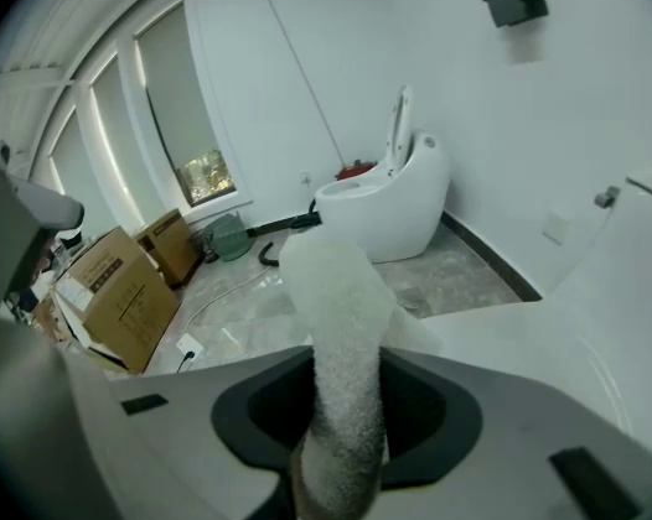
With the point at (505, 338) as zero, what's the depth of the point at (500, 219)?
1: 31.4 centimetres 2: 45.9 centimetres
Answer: 2
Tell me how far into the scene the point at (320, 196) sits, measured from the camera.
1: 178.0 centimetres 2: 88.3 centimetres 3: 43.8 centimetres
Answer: 2
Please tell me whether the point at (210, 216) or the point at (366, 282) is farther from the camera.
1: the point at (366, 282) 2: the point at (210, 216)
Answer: 2
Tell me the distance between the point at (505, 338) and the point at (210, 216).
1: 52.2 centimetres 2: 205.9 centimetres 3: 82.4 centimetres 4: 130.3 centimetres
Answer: 2
